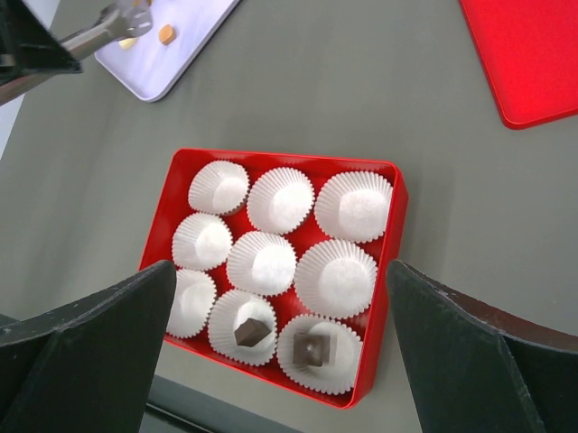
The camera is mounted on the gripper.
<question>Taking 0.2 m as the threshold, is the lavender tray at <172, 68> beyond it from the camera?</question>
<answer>Yes.</answer>
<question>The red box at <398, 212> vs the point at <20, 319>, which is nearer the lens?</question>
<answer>red box at <398, 212></answer>
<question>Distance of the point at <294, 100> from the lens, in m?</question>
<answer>0.422</answer>
